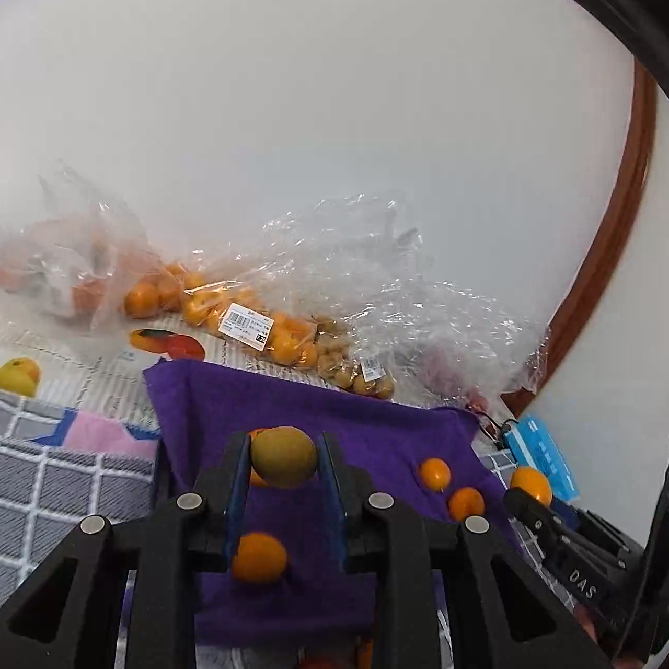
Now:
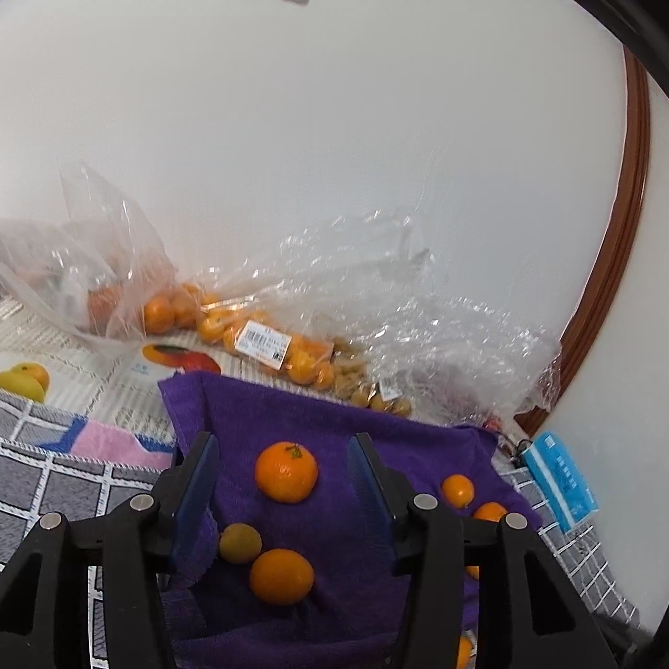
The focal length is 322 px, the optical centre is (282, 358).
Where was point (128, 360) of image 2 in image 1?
[115, 348]
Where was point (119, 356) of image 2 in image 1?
[106, 345]
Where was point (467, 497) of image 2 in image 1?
[444, 481]
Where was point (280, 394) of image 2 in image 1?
[262, 379]
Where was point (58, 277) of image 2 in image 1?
[43, 273]
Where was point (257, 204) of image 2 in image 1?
[241, 185]
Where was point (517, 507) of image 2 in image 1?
[493, 493]
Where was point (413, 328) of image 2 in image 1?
[397, 310]
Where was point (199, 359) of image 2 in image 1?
[184, 342]
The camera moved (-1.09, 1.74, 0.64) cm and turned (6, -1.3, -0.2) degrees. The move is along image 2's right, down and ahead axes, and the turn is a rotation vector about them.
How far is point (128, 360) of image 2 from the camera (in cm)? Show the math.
Same point in image 1: (115, 348)
Lens distortion: too large to triangulate
Estimated depth ≈ 27.8 cm
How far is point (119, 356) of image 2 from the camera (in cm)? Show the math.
Same point in image 1: (106, 345)
Lens distortion: too large to triangulate
Estimated depth ≈ 27.7 cm
